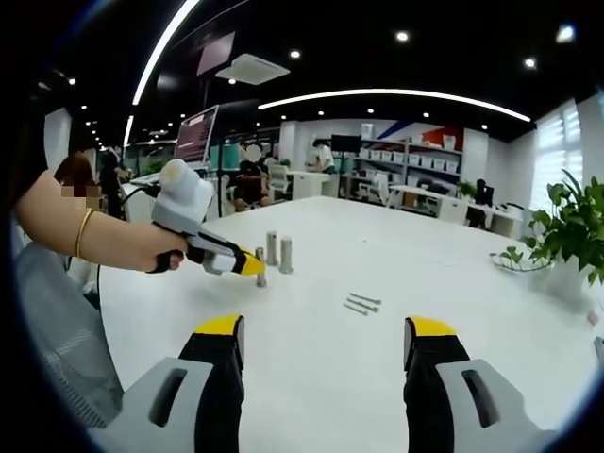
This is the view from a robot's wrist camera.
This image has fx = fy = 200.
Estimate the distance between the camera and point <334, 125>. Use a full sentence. Point <334, 125> is at a depth of 544.3 cm.
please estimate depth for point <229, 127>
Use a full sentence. By my estimate, point <229, 127> is 165.0 cm from the camera.
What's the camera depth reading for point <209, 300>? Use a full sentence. Point <209, 300> appears at a camera distance of 25.7 cm.
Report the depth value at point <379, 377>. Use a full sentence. The distance between the lens and point <379, 377> is 16.0 cm.
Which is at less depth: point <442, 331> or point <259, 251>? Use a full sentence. Of the two, point <442, 331> and point <259, 251>, the one nearest the camera is point <442, 331>.
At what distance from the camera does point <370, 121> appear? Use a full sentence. The distance between the lens and point <370, 121> is 497.8 cm.
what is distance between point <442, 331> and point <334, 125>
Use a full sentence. Measured in 3D, the distance from point <442, 331> to point <334, 125> is 627.9 cm.
